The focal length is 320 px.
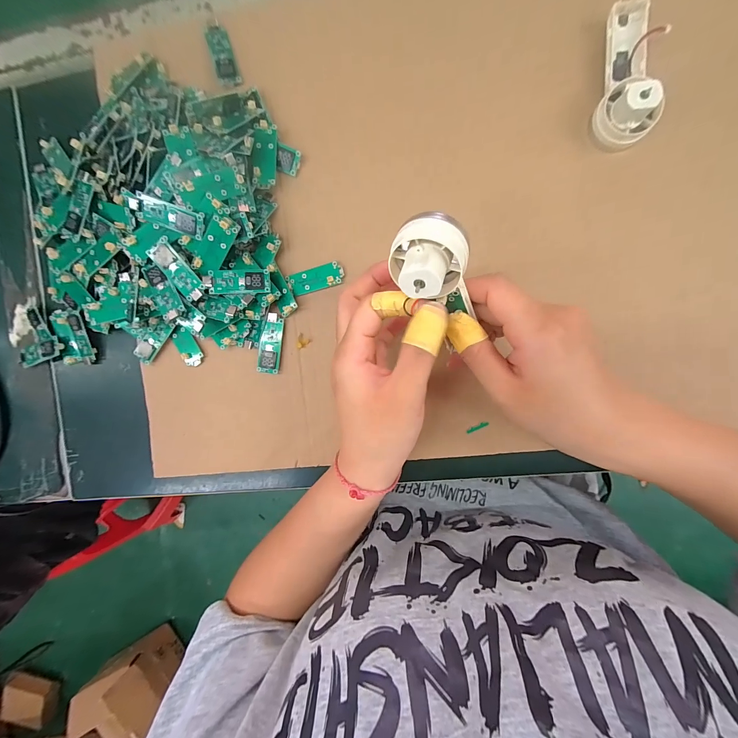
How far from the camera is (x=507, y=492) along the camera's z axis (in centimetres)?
30.3

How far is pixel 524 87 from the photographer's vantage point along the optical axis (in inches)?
9.91

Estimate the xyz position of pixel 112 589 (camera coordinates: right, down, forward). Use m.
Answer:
(-0.886, 0.759, 1.109)

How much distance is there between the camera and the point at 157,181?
243 mm

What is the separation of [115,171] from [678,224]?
1.422 feet

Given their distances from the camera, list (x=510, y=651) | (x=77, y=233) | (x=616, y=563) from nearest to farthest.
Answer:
(x=510, y=651) → (x=616, y=563) → (x=77, y=233)

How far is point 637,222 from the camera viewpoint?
0.821 feet

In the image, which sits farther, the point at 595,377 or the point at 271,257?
the point at 271,257

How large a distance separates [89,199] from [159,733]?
37.9 cm

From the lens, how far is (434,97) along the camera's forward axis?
0.849 ft

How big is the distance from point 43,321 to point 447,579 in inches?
16.13

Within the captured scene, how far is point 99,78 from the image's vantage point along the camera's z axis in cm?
28.7

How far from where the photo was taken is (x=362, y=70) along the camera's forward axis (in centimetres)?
26.2

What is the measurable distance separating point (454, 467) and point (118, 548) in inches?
50.36

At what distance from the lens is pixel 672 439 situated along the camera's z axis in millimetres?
185

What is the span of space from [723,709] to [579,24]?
412mm

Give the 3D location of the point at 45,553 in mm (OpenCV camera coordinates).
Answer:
(-585, 334, 581)

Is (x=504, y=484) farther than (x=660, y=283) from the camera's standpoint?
Yes

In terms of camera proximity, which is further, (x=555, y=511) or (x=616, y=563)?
(x=555, y=511)

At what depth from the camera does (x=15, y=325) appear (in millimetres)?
310

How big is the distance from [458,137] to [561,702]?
0.351 metres

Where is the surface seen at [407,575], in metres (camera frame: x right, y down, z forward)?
(0.025, 0.132, 0.206)

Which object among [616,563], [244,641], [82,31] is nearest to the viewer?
[616,563]
